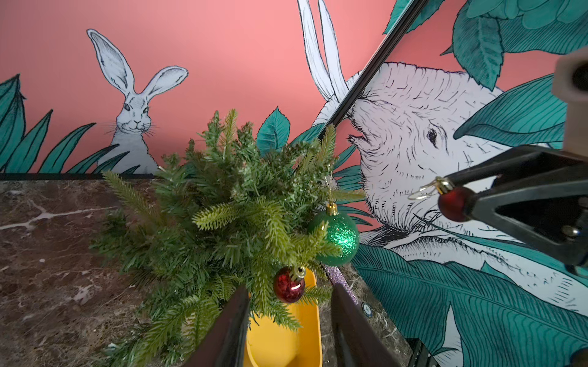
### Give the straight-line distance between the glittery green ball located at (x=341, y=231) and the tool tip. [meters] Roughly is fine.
0.13

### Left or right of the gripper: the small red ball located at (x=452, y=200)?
right

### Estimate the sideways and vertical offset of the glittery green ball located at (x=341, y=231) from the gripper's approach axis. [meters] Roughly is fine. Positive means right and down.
(0.05, 0.05)

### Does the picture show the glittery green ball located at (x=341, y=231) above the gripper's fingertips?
yes

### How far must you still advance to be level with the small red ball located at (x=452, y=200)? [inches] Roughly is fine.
3

